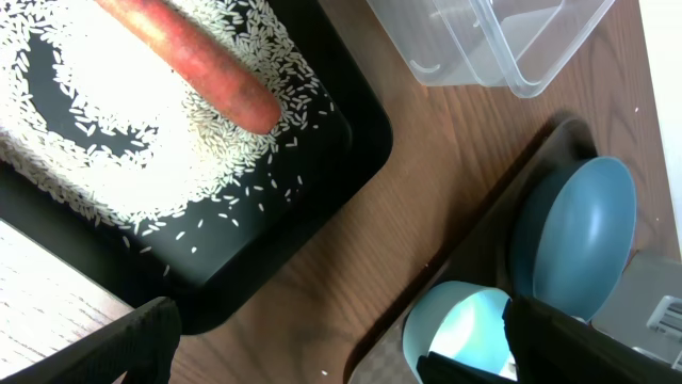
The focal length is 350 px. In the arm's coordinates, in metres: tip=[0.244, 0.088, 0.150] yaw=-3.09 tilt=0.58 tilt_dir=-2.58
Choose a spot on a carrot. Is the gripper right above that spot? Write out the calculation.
Carrot: pixel (188, 59)
Going straight down, the gripper lands at: (225, 203)
Gap right in the image ≈ -0.020 m
Gap up in the image ≈ 0.085 m
Image right, in the arm's axes = (cos(yaw), sin(yaw)) = (cos(-3.09), sin(-3.09)) = (-0.999, -0.052)
Image up, in the arm's axes = (-sin(yaw), cos(yaw)) = (0.052, -0.999)
Move = gap right × image right + gap up × image up = -0.020 × (-0.999, -0.052) + 0.085 × (0.052, -0.999) = (0.024, -0.084) m
Target = tip + move = (0.244, 0.088) + (0.024, -0.084) = (0.268, 0.004) m
Length of the move = √(0.024² + (-0.084)²) = 0.087 m
Lined up (within 0.02 m)? 0.087 ≥ 0.02, so no
